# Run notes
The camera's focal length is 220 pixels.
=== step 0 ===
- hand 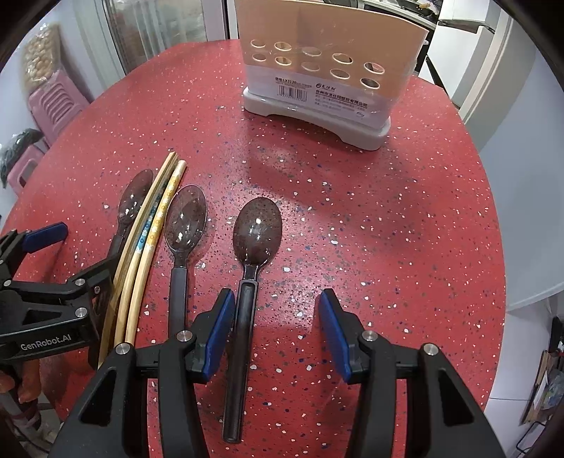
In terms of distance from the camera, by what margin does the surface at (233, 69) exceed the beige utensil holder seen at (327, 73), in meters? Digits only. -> 0.132
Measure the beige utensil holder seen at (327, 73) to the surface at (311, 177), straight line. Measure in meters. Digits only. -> 0.088
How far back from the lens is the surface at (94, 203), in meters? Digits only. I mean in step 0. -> 0.157
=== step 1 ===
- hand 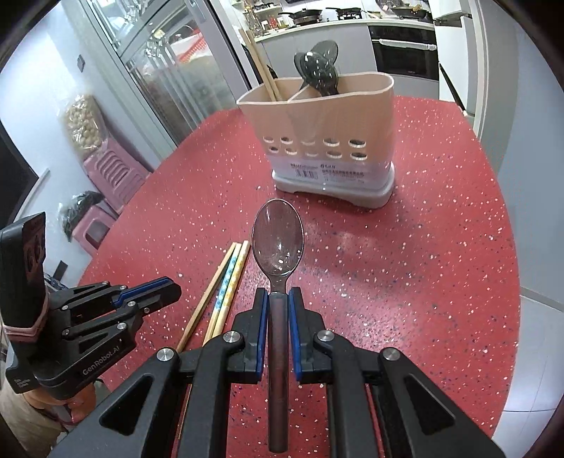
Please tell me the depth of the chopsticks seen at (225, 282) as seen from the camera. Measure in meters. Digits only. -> 0.228
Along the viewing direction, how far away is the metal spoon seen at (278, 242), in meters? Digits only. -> 0.130
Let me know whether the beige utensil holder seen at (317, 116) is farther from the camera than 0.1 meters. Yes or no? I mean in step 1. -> Yes.
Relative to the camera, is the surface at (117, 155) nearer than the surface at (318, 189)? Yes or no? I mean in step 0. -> No.
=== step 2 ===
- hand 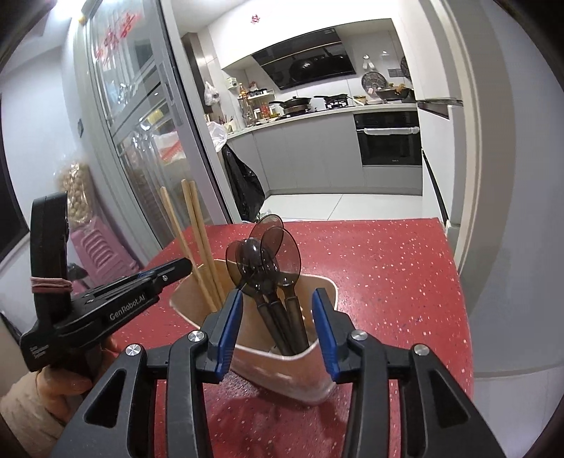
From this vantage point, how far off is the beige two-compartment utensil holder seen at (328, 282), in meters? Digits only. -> 0.162
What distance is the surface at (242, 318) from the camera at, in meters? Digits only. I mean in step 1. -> 0.093
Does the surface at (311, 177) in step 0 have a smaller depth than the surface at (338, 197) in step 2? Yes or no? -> Yes.
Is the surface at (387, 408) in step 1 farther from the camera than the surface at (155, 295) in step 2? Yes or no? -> No.
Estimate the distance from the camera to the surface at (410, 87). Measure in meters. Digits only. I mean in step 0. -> 0.266
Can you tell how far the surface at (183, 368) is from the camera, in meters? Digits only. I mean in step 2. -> 0.060
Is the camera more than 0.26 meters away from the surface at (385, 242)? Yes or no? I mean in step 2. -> Yes.
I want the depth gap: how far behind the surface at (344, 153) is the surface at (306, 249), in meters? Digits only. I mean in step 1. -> 0.038
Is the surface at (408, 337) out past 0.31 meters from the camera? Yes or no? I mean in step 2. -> No.
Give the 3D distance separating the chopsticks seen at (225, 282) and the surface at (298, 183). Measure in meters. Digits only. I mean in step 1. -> 0.141
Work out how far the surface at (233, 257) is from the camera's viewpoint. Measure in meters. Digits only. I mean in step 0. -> 0.137
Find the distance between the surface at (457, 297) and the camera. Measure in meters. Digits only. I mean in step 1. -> 0.138
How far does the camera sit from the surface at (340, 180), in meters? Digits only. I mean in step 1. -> 0.215
